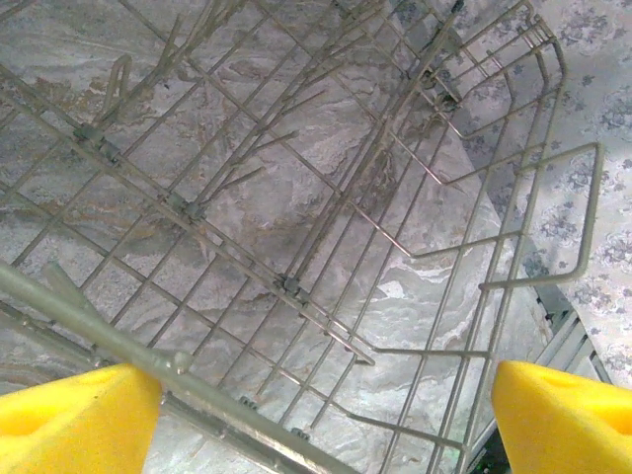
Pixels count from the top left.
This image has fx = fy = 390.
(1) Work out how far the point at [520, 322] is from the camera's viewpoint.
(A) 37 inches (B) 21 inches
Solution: B
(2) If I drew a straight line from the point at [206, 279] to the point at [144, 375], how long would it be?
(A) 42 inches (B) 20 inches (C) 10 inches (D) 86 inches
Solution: C
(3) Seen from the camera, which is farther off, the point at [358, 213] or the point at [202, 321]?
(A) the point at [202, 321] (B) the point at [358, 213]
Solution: B
